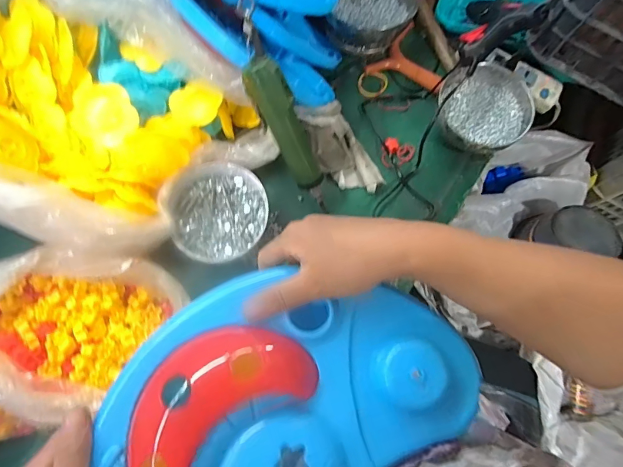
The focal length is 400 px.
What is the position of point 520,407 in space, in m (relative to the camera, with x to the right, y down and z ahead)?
(0.387, 0.324, 0.770)

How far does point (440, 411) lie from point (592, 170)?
0.817 m

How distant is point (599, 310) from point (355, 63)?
0.548 meters

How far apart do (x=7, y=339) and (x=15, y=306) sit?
4.0cm

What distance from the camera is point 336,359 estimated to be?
12.20 inches

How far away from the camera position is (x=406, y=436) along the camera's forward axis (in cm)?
29.7

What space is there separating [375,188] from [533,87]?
12.60 inches

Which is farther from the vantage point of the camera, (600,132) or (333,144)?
(600,132)

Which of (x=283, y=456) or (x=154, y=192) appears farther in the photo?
(x=154, y=192)

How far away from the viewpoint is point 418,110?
686 millimetres

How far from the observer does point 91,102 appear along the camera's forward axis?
1.736ft

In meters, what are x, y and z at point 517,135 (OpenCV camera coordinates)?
(0.315, -0.151, 0.637)

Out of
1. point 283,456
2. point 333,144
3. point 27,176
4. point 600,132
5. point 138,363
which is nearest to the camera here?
point 283,456

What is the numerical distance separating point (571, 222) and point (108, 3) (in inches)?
32.53

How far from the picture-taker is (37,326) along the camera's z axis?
49.6 cm

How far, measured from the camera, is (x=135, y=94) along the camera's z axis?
567 mm

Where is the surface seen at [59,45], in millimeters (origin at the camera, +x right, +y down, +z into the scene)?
(-337, -252, 527)

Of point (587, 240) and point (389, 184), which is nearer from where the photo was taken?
point (389, 184)

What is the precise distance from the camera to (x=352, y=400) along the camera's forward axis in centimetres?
30.2

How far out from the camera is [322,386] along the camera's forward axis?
0.991ft

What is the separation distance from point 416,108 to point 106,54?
479mm

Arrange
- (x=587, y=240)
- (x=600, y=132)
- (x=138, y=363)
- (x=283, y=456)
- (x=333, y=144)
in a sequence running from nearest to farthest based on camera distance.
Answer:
(x=283, y=456) < (x=138, y=363) < (x=333, y=144) < (x=587, y=240) < (x=600, y=132)

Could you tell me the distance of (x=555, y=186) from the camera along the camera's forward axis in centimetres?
84.4
